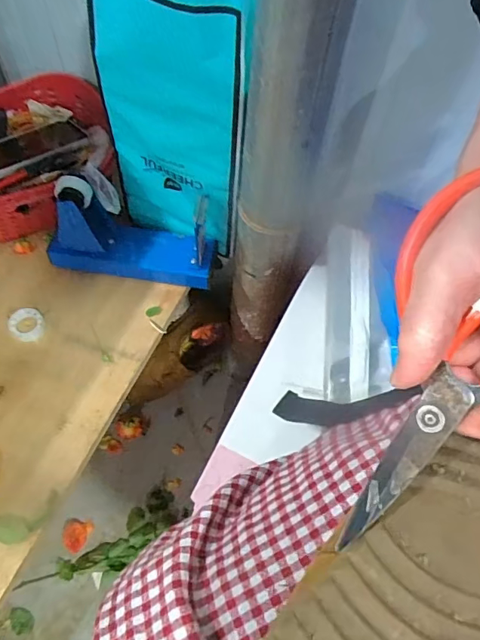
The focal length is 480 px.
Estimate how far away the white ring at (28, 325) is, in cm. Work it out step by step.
Opposite edges: (7, 325), (44, 325)
True size: about 4.4 cm
Size in pixels = 44 - 7 = 37 px
Distance from the camera = focal length * true size / size in pixels = 480 * 4.4 / 37 = 57.1 cm
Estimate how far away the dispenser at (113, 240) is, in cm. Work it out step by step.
Opposite edges: (57, 220), (215, 245)
True size: about 18.9 cm
Size in pixels = sqrt((215 - 57)^2 + (245 - 220)^2) = 160 px
Distance from the camera = focal length * true size / size in pixels = 480 * 18.9 / 160 = 56.7 cm
